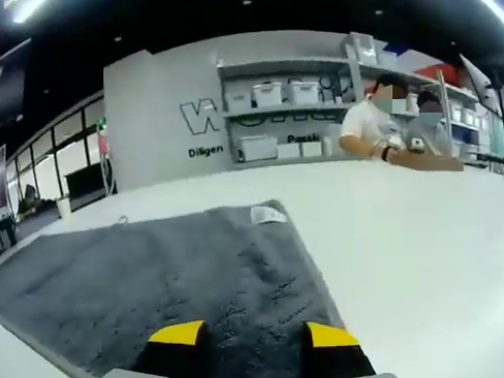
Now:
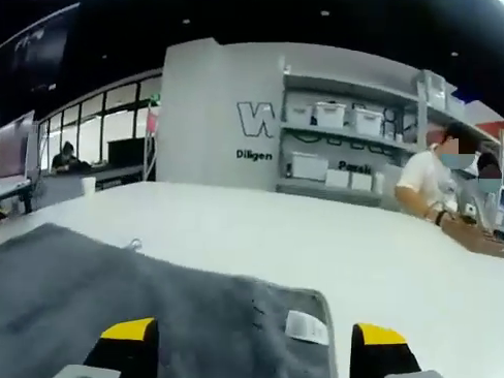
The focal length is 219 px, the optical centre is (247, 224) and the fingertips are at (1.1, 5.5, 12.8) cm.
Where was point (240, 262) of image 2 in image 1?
[209, 206]
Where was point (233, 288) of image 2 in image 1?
[208, 216]
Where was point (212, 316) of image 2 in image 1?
[196, 232]
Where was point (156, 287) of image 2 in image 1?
[147, 230]
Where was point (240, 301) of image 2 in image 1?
[215, 219]
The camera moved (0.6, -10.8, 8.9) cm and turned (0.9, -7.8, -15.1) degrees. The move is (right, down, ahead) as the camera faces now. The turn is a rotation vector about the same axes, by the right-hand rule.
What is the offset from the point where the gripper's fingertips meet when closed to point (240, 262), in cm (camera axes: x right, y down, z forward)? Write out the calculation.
Match in image 1: (209, 206)
Lens distortion: small
With the camera's turn undone = (209, 206) rotated by (-0.9, 7.8, 15.1) degrees = (244, 204)
Disparity in y = 204 - 262 = -58 px
Pixels from centre = 204 - 224 = -20 px
Depth = (focal length · move down - pixels from centre · move ahead) / disparity = (219 · (-10.8) - (-20) · 8.9) / (-58) = (-2365.2 - (-178)) / (-58) = -2187.2 / (-58) = 37.7 cm
Right of the camera = (x - centre x) · depth / focal length = (240 - 247) · 37.7 / 219 = -1.2 cm
Down from the camera = (y - centre y) · depth / focal length = (262 - 224) · 37.7 / 219 = 6.5 cm
Offset = (right, down, depth) - fingertips = (-1.2, 6.5, 37.7) - (1.1, 5.5, 12.8) = (-2.3, 1.0, 24.9) cm
Between the fingers? no
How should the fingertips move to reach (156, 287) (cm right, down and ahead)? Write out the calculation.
Match in image 1: (147, 230)
Lens distortion: too large to triangulate
Depth by eye ≈ 27.3 cm
Right of the camera ≈ -12.4 cm
Down from the camera ≈ 8.6 cm
Offset = (right, down, depth) - fingertips = (-12.4, 8.6, 27.3) - (1.1, 5.5, 12.8) = (-13.5, 3.1, 14.5) cm
Between the fingers? no
